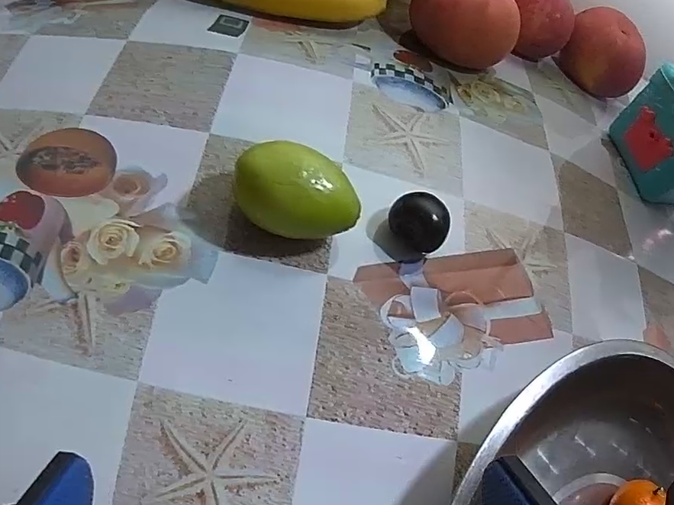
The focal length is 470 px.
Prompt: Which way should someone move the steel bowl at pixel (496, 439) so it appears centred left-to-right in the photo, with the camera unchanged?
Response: left

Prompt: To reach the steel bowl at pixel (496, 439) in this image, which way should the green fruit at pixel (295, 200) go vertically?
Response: down

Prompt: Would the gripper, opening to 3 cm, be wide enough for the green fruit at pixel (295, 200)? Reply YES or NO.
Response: NO

